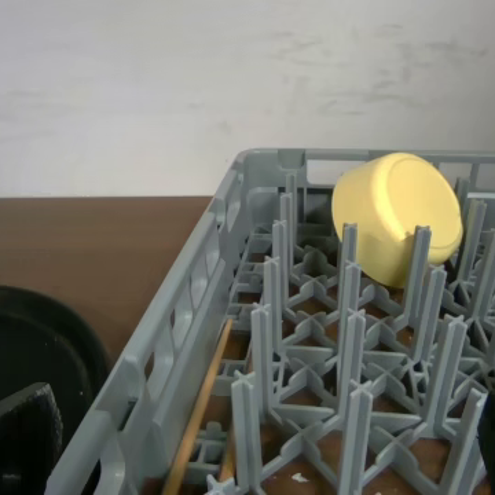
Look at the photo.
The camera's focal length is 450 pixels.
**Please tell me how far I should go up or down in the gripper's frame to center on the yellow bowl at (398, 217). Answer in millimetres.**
Move 53 millimetres down.

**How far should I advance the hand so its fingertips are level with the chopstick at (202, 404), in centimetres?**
14.8 centimetres in the pointing direction.

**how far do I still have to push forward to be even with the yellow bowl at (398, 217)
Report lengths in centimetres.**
The yellow bowl at (398, 217) is 25.6 centimetres ahead.

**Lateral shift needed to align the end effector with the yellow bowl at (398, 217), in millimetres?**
It comes to 101 millimetres to the right.

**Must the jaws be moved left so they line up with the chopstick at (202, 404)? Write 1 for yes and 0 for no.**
1

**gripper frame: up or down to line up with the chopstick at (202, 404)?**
Move down.

